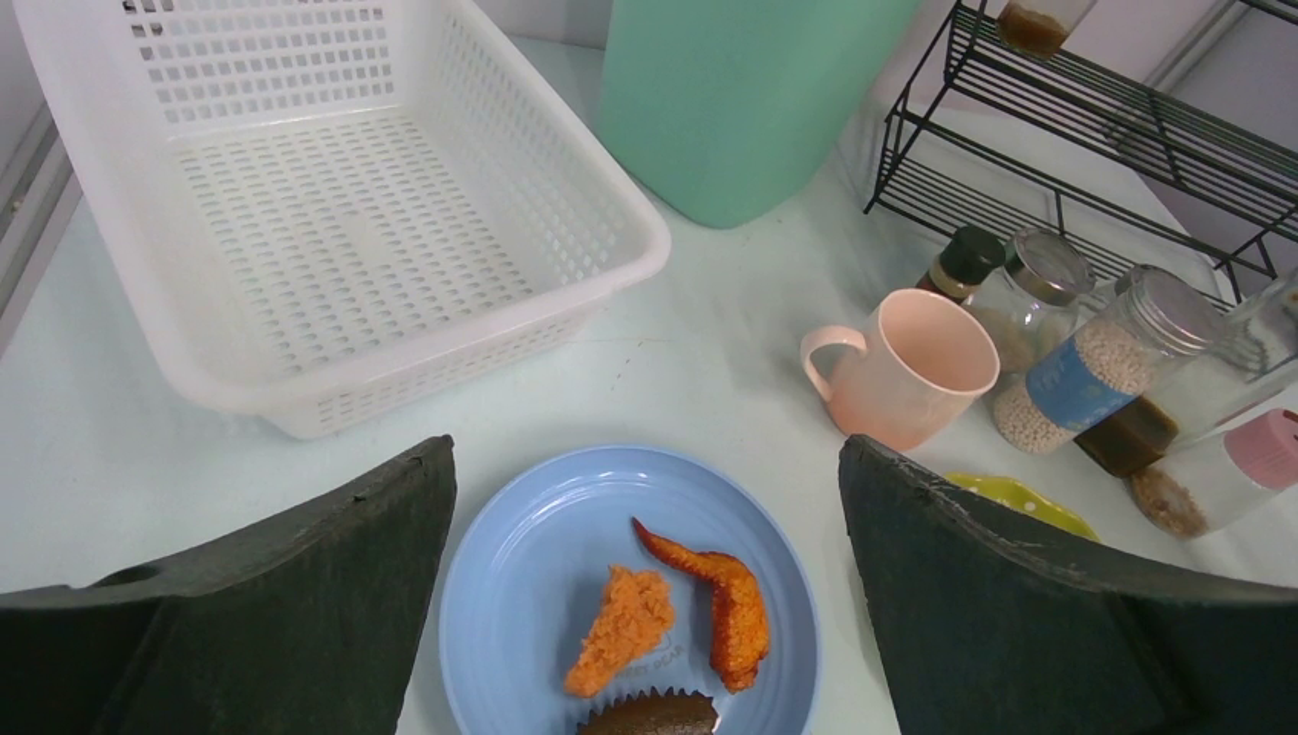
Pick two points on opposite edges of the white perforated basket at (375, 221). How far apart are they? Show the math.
Real size ~ 26.8 cm
Edge pixels: (107, 243), (536, 73)
Apparent size = sqrt((536 - 107)**2 + (243 - 73)**2) = 461 px
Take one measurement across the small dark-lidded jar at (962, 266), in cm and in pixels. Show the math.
Real size ~ 3.5 cm
Edge pixels: (942, 251), (982, 281)
Apparent size = sqrt((982 - 942)**2 + (281 - 251)**2) = 50 px
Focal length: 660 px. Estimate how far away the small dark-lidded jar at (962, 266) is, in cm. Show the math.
Distance from the camera = focal length * real size / apparent size = 660 * 3.5 / 50 = 46.2 cm
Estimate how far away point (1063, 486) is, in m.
0.50
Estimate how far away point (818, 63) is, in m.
0.44
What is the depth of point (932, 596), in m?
0.10
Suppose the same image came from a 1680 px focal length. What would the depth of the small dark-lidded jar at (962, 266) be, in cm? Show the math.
Distance from the camera = focal length * real size / apparent size = 1680 * 3.5 / 50 = 117.6 cm
